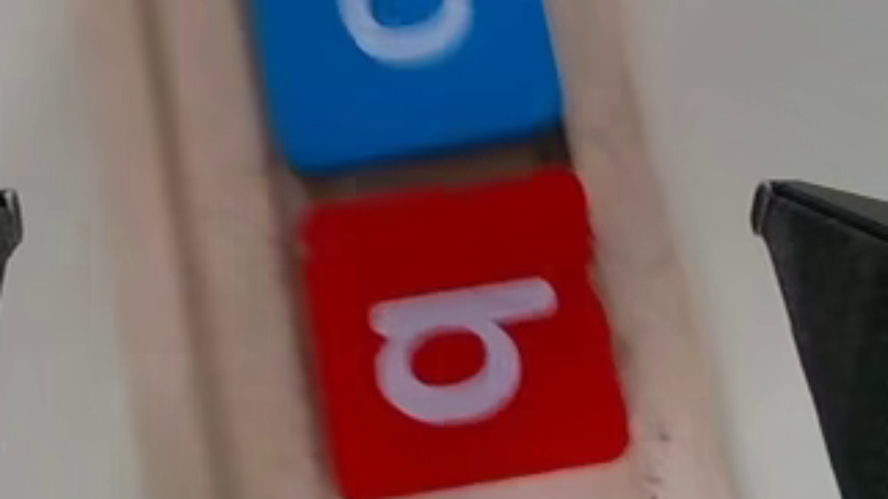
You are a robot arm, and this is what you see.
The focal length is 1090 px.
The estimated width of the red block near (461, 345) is 2.8 centimeters.
